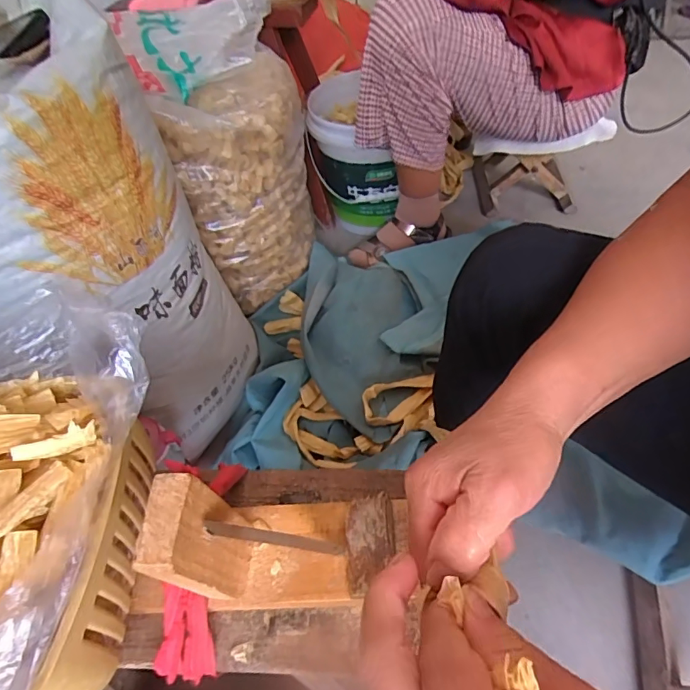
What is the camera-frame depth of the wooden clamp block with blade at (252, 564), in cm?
26.1
